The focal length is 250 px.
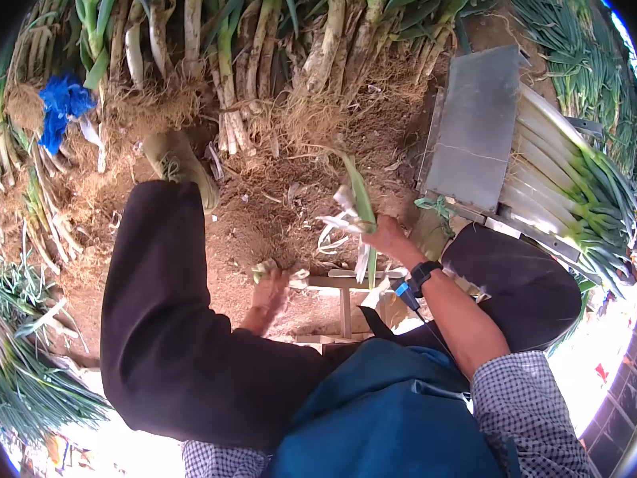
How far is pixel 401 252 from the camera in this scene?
0.451m

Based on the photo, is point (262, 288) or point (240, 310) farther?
point (240, 310)

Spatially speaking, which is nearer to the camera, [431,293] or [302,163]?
[431,293]

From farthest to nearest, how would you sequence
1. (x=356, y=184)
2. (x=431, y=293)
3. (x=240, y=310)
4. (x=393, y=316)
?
(x=393, y=316)
(x=240, y=310)
(x=356, y=184)
(x=431, y=293)

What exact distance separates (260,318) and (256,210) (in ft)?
0.790

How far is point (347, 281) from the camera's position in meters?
0.655

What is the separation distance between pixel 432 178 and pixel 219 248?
0.489 meters

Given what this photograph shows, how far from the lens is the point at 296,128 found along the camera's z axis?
1.346 ft

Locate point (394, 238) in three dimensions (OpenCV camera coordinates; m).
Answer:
(0.148, -0.002, 0.467)

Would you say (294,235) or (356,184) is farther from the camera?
(294,235)

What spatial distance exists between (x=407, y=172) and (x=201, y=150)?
0.504 m

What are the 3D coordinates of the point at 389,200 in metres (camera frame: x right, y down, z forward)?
(0.182, -0.101, 0.610)

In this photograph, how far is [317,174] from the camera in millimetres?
540

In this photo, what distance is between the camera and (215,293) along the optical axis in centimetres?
60.7

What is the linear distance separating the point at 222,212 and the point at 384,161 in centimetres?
40.8

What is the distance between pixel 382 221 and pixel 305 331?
1.410 feet

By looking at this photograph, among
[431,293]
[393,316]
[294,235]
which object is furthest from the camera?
[393,316]

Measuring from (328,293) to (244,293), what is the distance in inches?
9.19

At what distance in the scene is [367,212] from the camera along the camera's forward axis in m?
0.506

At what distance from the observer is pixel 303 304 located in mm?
681

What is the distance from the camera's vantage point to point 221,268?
57.9 centimetres

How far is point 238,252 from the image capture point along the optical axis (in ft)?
1.897

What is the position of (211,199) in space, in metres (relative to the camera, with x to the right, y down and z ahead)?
(-0.222, -0.083, 0.472)
